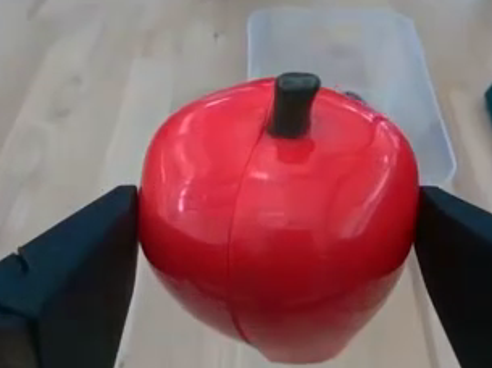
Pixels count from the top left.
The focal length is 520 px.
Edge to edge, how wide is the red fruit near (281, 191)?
5.2cm.
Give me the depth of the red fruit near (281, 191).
8.8cm.
